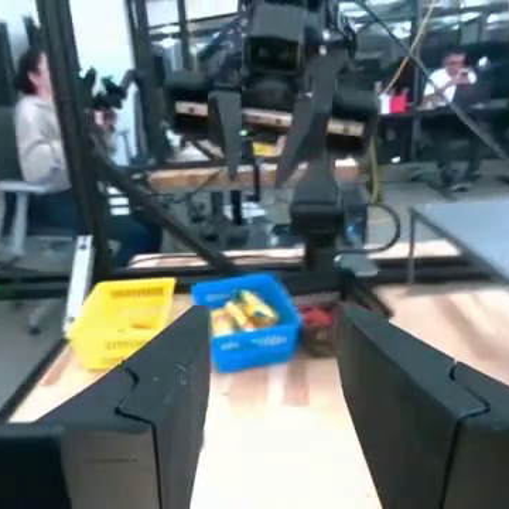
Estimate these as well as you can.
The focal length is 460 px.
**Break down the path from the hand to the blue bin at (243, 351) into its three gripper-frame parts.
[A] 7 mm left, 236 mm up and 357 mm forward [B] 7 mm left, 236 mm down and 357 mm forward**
B

